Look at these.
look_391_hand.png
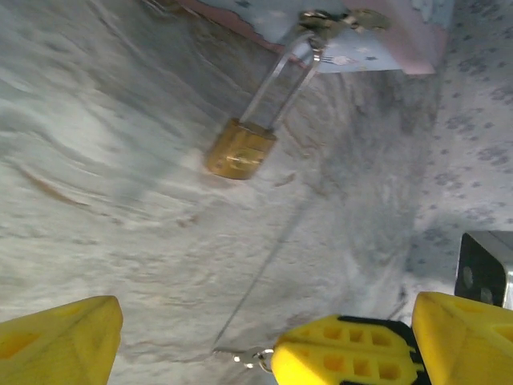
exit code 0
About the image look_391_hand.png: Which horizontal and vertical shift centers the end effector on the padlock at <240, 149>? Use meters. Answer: Left by 0.011 metres, up by 0.029 metres
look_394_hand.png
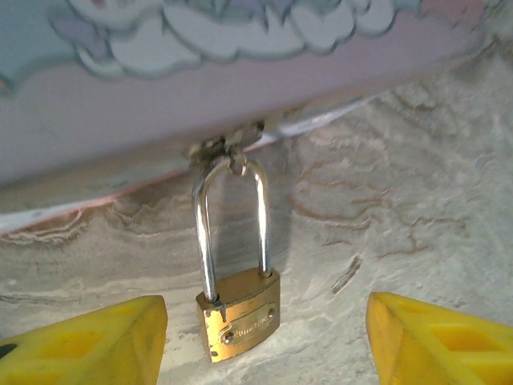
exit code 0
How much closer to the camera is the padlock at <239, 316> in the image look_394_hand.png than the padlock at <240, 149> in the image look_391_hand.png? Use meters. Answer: 0.036 metres
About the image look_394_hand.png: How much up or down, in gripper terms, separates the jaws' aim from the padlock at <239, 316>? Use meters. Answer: Down by 0.010 metres
